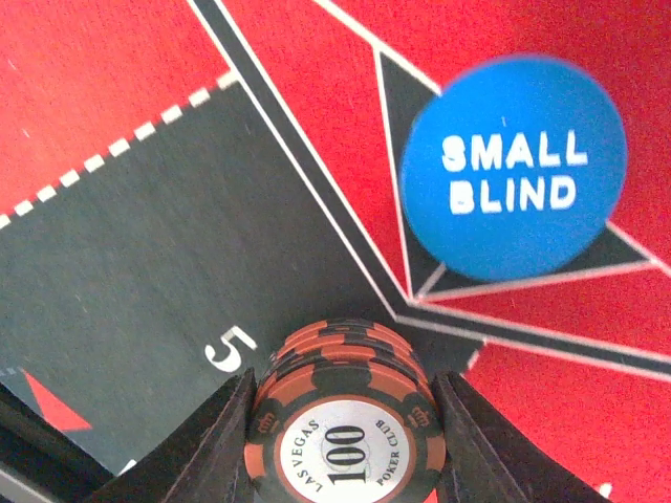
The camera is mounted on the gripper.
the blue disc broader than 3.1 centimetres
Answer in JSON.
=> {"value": true}
